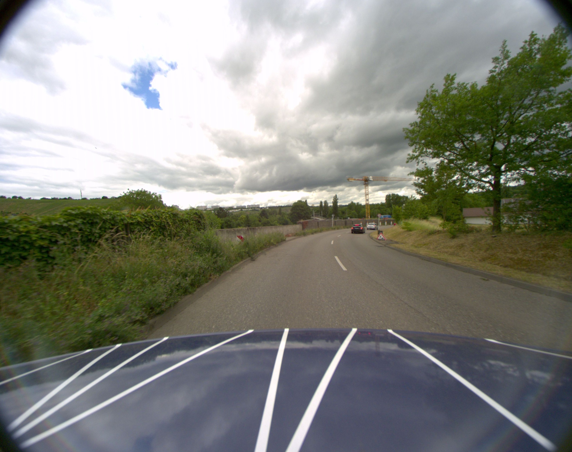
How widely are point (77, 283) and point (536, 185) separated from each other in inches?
458

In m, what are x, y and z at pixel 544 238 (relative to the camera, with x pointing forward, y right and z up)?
(6.92, 8.88, -0.36)

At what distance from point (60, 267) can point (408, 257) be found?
1185cm

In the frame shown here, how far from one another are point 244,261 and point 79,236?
5.38 metres

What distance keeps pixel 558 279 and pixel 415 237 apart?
10725 mm

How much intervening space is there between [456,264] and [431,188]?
626 centimetres

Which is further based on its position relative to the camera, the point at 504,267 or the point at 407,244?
the point at 407,244

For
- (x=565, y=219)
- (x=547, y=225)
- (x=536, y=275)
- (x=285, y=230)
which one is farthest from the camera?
(x=285, y=230)

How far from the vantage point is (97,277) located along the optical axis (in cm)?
306

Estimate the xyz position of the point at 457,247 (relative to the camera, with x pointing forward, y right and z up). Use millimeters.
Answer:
(9713, 8238, -922)

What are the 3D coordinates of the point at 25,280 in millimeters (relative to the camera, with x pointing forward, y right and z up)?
(2556, -3336, -658)

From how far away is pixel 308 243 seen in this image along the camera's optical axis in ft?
59.1

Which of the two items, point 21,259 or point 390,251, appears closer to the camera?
point 21,259

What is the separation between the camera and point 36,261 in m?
2.88

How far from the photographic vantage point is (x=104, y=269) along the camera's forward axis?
3418mm

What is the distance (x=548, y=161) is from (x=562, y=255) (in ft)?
16.5

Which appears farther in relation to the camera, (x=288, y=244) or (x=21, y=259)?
(x=288, y=244)

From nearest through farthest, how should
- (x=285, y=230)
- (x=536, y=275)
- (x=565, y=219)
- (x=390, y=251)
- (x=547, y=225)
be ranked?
(x=536, y=275) < (x=565, y=219) < (x=547, y=225) < (x=390, y=251) < (x=285, y=230)

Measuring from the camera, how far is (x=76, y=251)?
323 cm

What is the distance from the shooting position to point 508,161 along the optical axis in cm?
882

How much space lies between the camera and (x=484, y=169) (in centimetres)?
807

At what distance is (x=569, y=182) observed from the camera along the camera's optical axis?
6.78m

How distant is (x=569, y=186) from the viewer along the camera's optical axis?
6166 millimetres
